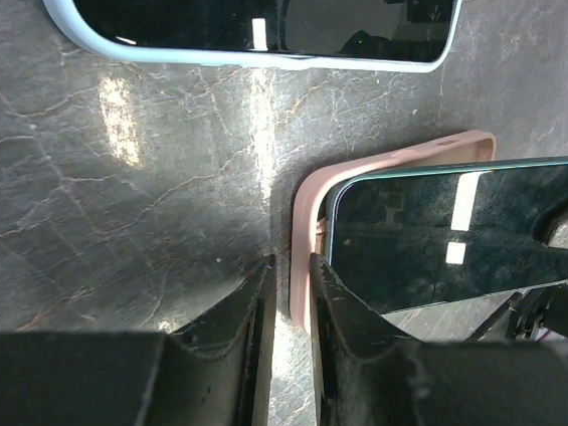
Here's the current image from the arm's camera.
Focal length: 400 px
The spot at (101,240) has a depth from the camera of 108 mm.
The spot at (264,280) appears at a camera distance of 116 mm.
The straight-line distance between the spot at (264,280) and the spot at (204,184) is 36 mm.
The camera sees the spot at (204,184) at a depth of 124 mm.
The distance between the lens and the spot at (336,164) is 157 mm.
